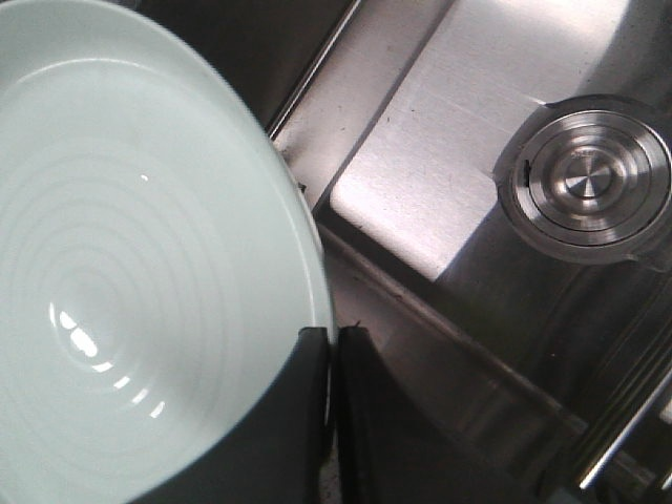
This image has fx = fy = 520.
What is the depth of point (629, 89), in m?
0.45
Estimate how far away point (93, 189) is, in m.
0.15
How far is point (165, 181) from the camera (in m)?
0.14
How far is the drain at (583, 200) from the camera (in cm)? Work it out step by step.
Physical size ≈ 14.5 cm
Opposite edges: (579, 98), (587, 262)
Size in the image = √((587 - 579)² + (262 - 98)²) = 164 px
Distance from the camera = focal length · physical size / size in the image = 520 · 14.5 / 164 = 46.0 cm
